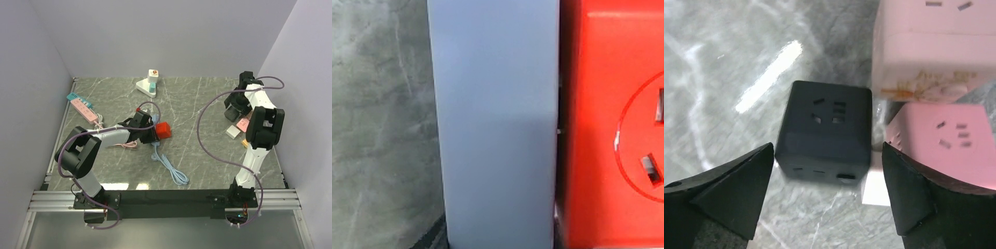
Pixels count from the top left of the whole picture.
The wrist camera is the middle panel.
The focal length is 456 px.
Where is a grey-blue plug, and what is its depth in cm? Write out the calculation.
Location: (493, 122)
Endpoints: (438, 122), (556, 122)
Apparent size = 556 − 438 = 118 px
Real size ≈ 2.5 cm
Distance from the camera = focal length × real size ÷ apparent size = 456 × 2.5 ÷ 118 = 9.7 cm
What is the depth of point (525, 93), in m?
0.095
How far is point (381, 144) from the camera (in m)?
0.135
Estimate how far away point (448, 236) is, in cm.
11.0
